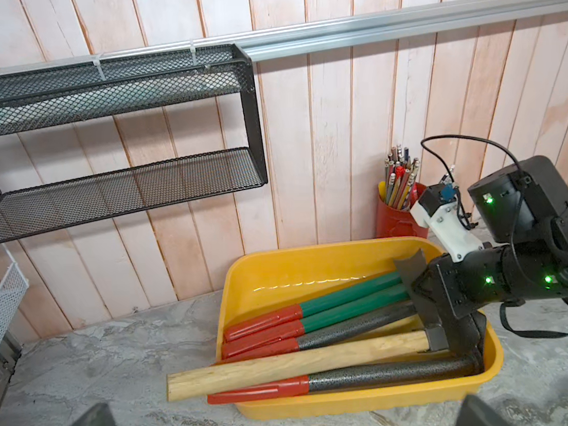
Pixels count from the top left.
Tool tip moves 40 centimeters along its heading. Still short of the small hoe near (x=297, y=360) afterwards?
Nope
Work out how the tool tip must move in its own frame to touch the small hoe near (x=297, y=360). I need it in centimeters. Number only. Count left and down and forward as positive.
[-1.4, 23.5, 22.8]
